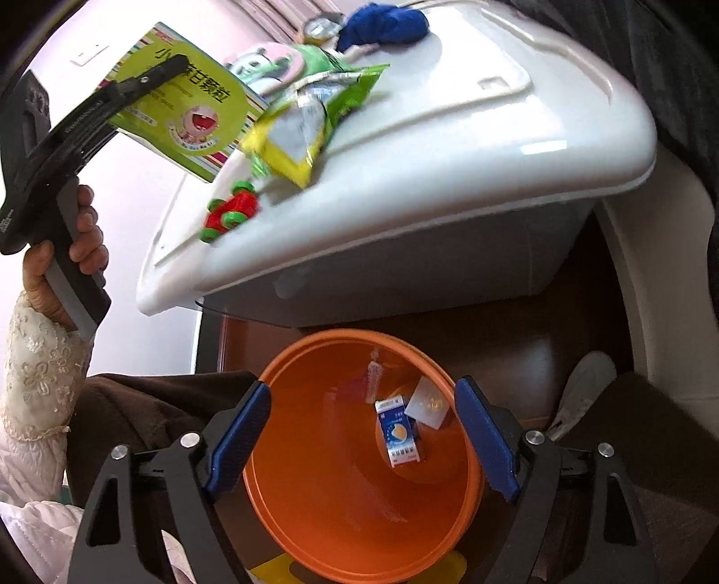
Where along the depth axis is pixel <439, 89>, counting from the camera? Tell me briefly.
Pixel <439, 89> sits about 14.1 centimetres away.
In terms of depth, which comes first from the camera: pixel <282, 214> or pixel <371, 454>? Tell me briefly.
It looks like pixel <282, 214> is nearer.
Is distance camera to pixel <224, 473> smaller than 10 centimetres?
yes
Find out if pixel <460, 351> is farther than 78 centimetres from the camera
no
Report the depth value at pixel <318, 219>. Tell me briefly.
I'd estimate 15.1 centimetres.
